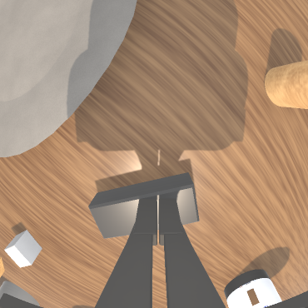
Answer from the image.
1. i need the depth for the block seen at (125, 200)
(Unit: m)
0.102
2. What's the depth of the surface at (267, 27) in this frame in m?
0.092
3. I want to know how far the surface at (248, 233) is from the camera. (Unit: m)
0.134
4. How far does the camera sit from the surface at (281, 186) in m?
0.122
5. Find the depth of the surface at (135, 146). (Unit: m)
0.117
